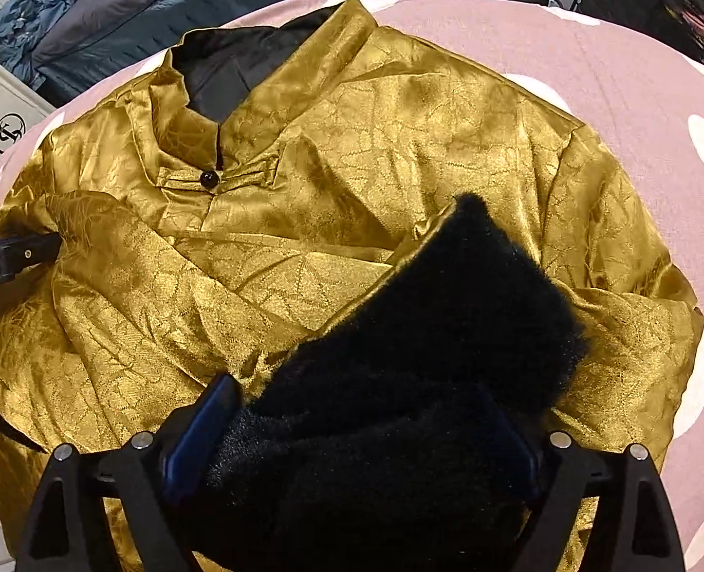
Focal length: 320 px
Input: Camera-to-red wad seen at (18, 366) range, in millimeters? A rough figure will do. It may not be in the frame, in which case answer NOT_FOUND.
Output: NOT_FOUND
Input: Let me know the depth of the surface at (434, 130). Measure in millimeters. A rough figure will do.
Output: approx. 111 millimeters
